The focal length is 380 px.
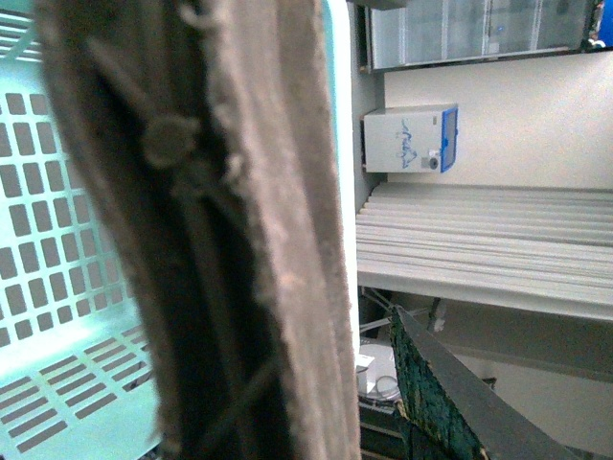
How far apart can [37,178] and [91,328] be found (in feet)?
0.427

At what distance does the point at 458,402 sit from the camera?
0.214 ft

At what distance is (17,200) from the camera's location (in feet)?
0.896

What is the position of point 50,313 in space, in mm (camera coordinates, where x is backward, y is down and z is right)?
(-300, 63, -202)

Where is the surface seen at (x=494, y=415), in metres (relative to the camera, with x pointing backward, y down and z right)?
(-0.063, 0.030, 0.031)

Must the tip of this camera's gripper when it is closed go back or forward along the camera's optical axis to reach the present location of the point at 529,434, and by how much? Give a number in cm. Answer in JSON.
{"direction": "back", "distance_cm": 4.2}

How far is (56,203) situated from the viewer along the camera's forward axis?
11.52 inches

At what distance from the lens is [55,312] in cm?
30.3

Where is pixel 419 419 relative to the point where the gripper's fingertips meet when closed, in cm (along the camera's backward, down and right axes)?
(2.4, 2.0, 1.3)

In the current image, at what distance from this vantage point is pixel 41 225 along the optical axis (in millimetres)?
287

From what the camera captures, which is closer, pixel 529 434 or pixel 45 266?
pixel 529 434

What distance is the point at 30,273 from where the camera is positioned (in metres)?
0.286

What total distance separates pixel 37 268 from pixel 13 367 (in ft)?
0.248

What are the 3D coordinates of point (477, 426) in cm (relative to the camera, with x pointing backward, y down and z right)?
(-6.1, 3.1, 2.7)

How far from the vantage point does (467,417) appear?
0.204ft

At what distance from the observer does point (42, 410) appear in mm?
266

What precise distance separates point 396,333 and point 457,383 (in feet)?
0.073

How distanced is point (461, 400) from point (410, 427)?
0.074 ft

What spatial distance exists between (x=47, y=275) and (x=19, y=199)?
0.202 ft

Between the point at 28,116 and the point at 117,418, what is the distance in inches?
8.67

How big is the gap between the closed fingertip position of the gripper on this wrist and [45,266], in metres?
0.286

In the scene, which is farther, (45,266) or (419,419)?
(45,266)

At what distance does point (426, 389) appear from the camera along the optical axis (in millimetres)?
74
